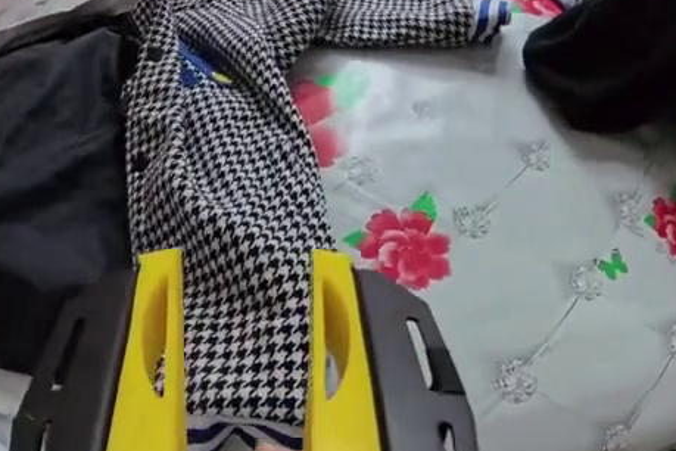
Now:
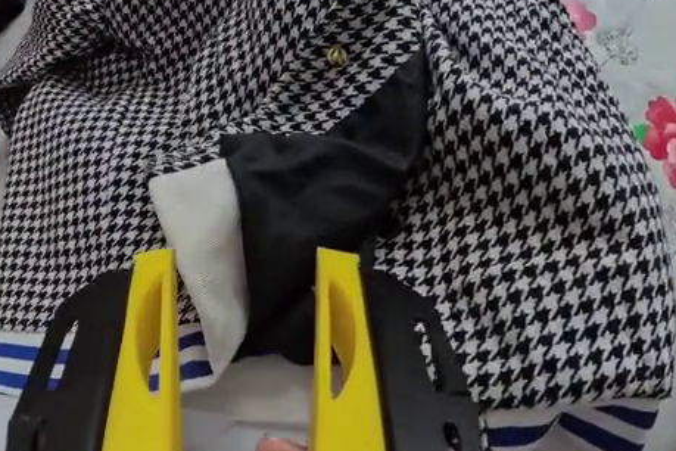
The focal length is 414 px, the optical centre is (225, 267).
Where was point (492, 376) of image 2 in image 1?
hidden
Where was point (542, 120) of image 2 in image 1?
[228, 229]
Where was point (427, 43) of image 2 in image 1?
[176, 170]
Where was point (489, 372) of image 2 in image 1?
hidden
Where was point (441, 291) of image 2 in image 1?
hidden
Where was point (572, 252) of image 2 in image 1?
[239, 322]
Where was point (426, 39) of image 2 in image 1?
[177, 167]
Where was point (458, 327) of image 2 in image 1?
hidden
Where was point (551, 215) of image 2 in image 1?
[229, 296]
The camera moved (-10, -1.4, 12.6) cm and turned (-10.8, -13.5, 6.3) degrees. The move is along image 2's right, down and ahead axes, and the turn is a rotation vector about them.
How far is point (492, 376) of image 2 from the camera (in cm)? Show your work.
Match in image 1: hidden, so can't triangulate
Estimated depth ~ 18.3 cm
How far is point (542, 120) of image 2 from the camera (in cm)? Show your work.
Match in image 1: (228, 229)
Lens distortion: too large to triangulate
Estimated depth ~ 17.5 cm
